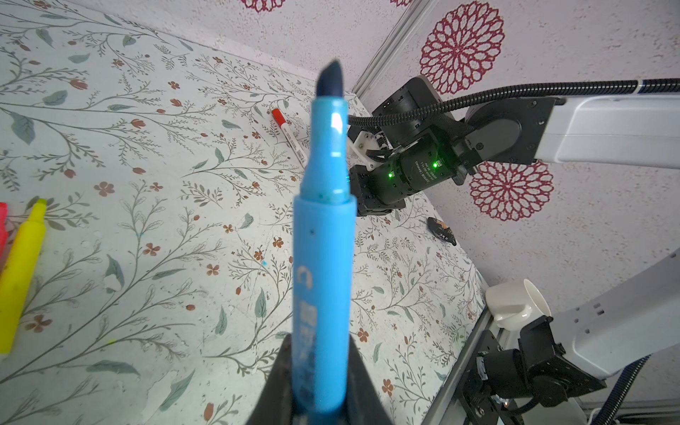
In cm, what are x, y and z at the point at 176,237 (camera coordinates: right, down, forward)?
(-15.9, 2.8, 26.4)

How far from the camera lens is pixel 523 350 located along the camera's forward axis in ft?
1.209

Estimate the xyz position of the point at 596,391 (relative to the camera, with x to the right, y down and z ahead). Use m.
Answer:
(0.348, 0.212, 0.299)

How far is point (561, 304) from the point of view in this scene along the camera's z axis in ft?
1.852

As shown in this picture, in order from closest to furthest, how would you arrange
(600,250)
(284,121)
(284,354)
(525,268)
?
1. (284,354)
2. (284,121)
3. (600,250)
4. (525,268)

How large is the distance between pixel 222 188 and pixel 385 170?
0.226 meters

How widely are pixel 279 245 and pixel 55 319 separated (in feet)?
0.694

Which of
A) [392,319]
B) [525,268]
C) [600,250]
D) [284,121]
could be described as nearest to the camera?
[392,319]

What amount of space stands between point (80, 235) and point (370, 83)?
0.866 metres

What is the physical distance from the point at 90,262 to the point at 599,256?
0.864 metres

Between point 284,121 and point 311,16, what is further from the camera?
point 311,16

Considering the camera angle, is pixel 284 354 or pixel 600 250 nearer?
pixel 284 354

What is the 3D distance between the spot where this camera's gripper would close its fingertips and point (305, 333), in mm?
42

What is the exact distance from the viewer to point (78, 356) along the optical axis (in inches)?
7.06

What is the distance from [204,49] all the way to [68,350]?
1.664 ft

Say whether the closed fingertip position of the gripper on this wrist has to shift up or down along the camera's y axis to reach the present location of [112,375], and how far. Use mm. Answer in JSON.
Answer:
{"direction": "down", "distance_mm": 69}

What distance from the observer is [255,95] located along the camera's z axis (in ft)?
1.623

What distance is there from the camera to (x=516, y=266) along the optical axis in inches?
24.31

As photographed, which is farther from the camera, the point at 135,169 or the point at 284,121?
the point at 284,121

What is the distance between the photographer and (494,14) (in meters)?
0.589

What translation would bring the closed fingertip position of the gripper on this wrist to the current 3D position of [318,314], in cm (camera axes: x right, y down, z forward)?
(0.0, -2.8, -3.8)

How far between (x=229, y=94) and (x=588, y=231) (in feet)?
2.630

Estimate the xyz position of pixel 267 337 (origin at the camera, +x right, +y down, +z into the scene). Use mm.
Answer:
(-57, 131, 262)

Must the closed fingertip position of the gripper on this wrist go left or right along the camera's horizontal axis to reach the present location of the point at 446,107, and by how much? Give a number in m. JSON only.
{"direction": "right", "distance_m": 0.131}

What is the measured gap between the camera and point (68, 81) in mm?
290

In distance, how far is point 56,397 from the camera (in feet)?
0.537

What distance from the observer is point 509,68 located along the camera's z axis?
1.912ft
